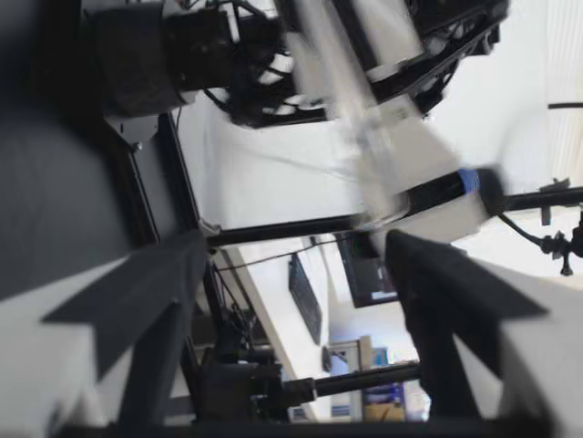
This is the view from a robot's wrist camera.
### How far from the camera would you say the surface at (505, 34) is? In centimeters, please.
86 cm

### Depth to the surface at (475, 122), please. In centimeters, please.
91 cm

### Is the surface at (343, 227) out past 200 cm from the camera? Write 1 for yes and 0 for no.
0

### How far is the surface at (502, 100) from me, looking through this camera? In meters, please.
0.89 m

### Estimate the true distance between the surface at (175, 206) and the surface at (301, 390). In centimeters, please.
32 cm

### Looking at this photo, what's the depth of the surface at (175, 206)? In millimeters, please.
854 mm

